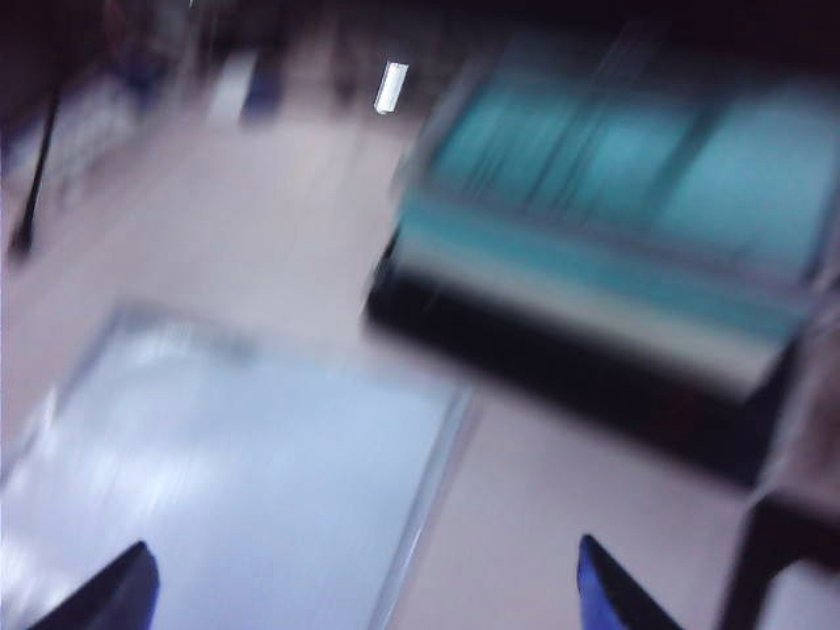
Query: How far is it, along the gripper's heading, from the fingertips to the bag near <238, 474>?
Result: About 22.4cm.
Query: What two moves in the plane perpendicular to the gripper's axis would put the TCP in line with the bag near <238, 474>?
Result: It's 12.4cm to the left and 22.4cm down in the gripper's frame.
